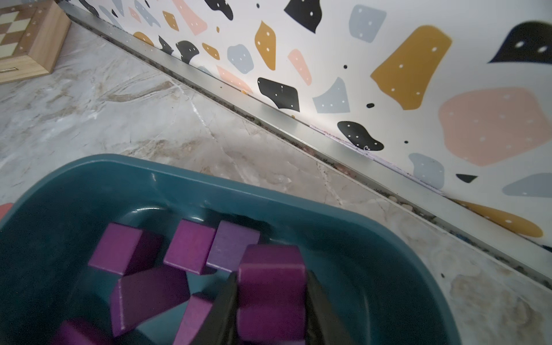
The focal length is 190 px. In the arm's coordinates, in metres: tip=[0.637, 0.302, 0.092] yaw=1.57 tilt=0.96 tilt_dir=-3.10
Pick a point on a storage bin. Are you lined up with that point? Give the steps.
Storage bin: pixel (358, 248)
Spot straight below the gripper: (273, 281)
Error right in the image: about 0.053 m
Error up in the image: about 0.018 m
Image right, in the arm's axes = (cos(yaw), sin(yaw)) = (cos(1.57), sin(1.57)) = (0.001, 1.000)
Image up, in the arm's axes = (-sin(yaw), cos(yaw)) = (-1.000, 0.001)
Move = error right * image right + error up * image up = 0.053 * (0.001, 1.000) + 0.018 * (-1.000, 0.001) = (-0.018, 0.053) m
Target = tip + move = (0.637, 0.302) + (-0.018, 0.053) = (0.619, 0.355) m
Distance to move = sqrt((-0.018)^2 + 0.053^2) = 0.056 m
Lined up (within 0.02 m)? 0.056 >= 0.02, so no
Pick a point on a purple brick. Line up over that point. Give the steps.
Purple brick: pixel (269, 262)
Spot straight below the gripper: (273, 281)
Error right in the image: about -0.001 m
Error up in the image: about 0.007 m
Image right, in the arm's axes = (cos(yaw), sin(yaw)) = (cos(1.57), sin(1.57)) = (0.001, 1.000)
Image up, in the arm's axes = (-sin(yaw), cos(yaw)) = (-1.000, 0.001)
Move = error right * image right + error up * image up = -0.001 * (0.001, 1.000) + 0.007 * (-1.000, 0.001) = (-0.007, -0.001) m
Target = tip + move = (0.637, 0.302) + (-0.007, -0.001) = (0.630, 0.301) m
Distance to move = sqrt((-0.007)^2 + (-0.001)^2) = 0.007 m
Lined up already (within 0.02 m)? 0.007 < 0.02, so yes
